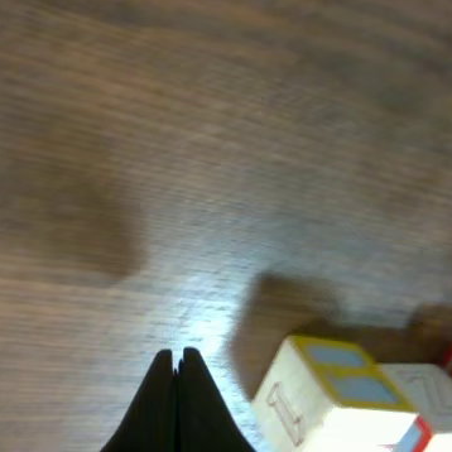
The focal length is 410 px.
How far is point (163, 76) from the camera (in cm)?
8.9
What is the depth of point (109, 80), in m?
0.087
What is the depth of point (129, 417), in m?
0.065
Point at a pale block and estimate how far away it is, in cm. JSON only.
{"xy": [327, 403], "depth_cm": 10.9}
